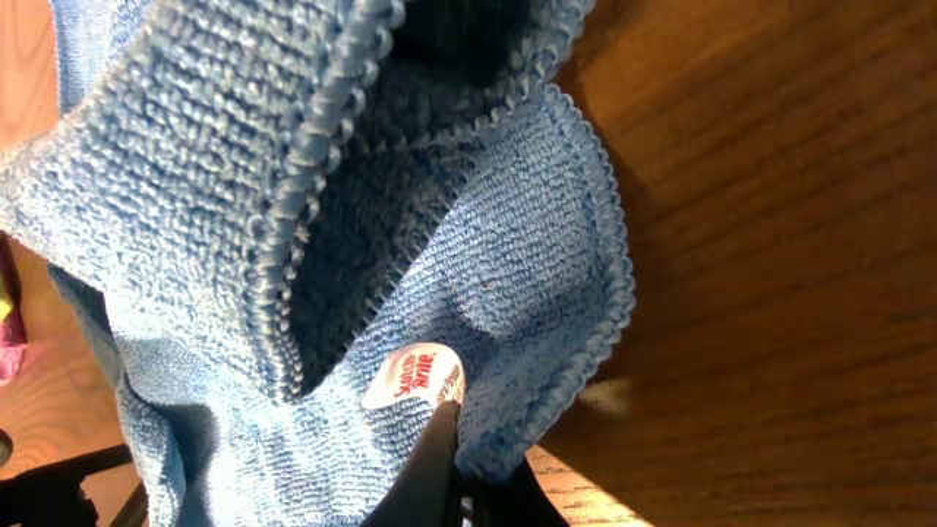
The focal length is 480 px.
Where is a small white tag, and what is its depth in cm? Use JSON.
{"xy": [420, 372], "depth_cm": 10.9}
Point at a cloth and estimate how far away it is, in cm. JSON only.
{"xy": [396, 167], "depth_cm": 7.6}
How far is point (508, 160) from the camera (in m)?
0.084
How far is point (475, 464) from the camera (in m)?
0.066
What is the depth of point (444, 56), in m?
0.074
